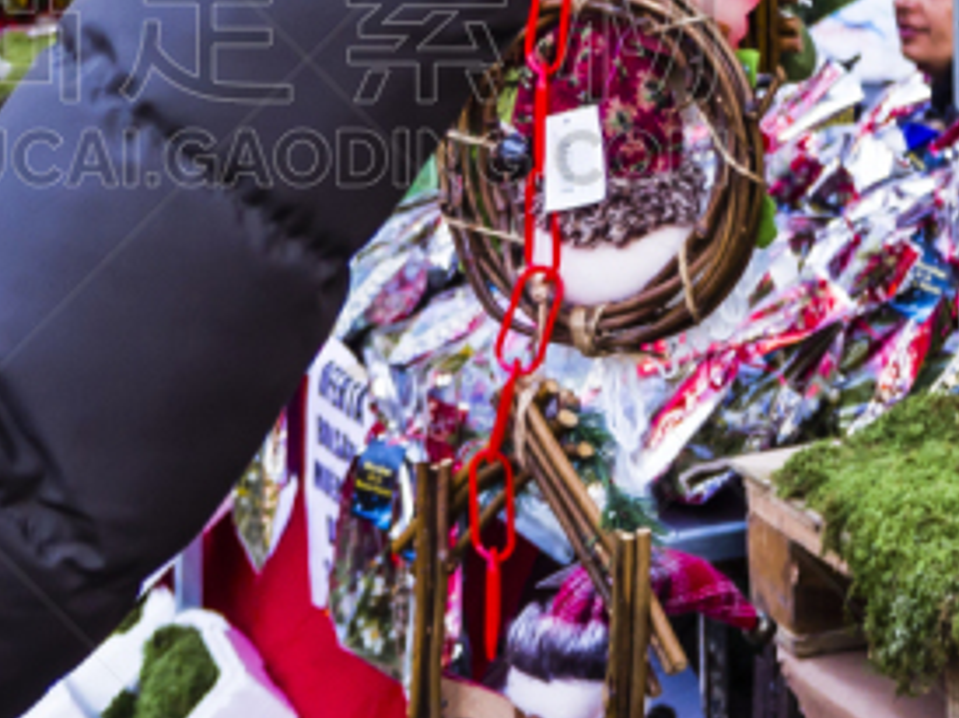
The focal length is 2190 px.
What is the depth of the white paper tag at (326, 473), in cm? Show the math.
Endpoints: (328, 342), (328, 602)
Physical span: about 34.0 cm
Apparent span = 602 - 342 = 260 px
Depth = focal length * physical span / apparent span = 2190 * 34.0 / 260 = 286.4 cm
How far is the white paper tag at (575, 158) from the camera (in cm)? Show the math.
Endpoints: (572, 108), (576, 208)
Physical span: about 10.1 cm
Apparent span = sqrt((576 - 572)^2 + (208 - 108)^2) = 100 px
Depth = focal length * physical span / apparent span = 2190 * 10.1 / 100 = 221.2 cm
